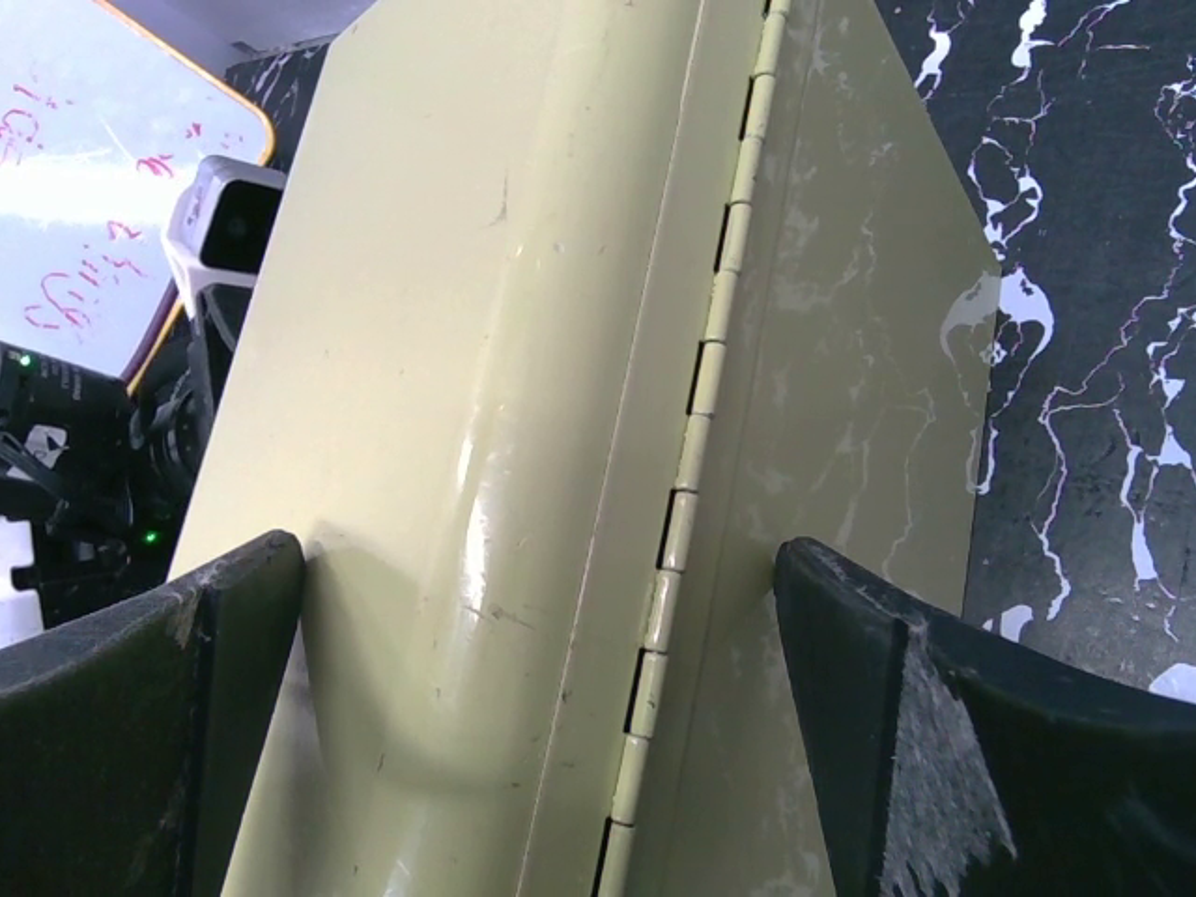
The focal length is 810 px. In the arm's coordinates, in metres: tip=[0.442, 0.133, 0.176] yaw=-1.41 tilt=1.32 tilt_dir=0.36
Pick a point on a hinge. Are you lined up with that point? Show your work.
Hinge: pixel (763, 79)
Where the gripper would land if lowered straight down: (537, 552)
Offset right in the image ≈ 0.056 m
Offset up in the image ≈ 0.075 m
Image right, in the arm's axes = (cos(yaw), sin(yaw)) = (cos(-1.41), sin(-1.41)) = (0.160, -0.987)
Image up, in the arm's axes = (-sin(yaw), cos(yaw)) = (0.987, 0.160)
Move = offset right × image right + offset up × image up = 0.056 × (0.160, -0.987) + 0.075 × (0.987, 0.160) = (0.083, -0.043) m
New position = tip + move = (0.442, 0.133) + (0.083, -0.043) = (0.525, 0.090) m
Length of the move = √(0.083² + (-0.043)²) = 0.093 m
Lined up (within 0.02 m)? 0.093 ≥ 0.02, so no
